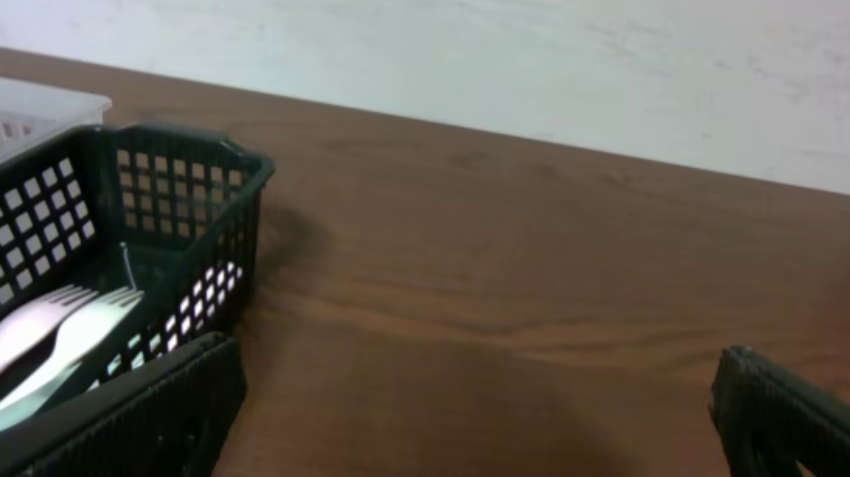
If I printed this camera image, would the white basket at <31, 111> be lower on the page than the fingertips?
No.
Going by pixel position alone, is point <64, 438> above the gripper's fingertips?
No.
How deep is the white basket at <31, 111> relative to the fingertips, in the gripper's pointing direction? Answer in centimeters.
24.9 centimeters more.
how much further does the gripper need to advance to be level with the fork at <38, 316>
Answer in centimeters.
14.6 centimeters forward.
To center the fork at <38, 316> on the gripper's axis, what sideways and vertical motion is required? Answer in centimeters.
The gripper should go 23.8 centimeters left and 10.1 centimeters down.
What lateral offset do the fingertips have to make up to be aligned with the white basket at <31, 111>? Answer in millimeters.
That's 294 millimeters left.
